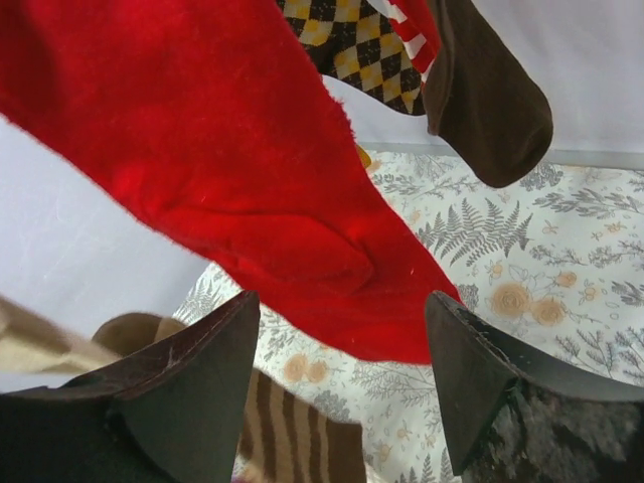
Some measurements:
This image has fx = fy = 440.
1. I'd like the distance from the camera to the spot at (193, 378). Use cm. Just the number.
8.6
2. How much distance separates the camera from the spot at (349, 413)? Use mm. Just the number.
486
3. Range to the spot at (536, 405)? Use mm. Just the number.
62
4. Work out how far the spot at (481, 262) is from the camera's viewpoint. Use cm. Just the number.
48.8
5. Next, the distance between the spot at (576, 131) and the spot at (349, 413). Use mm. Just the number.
406
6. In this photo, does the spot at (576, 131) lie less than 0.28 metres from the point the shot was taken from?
nope
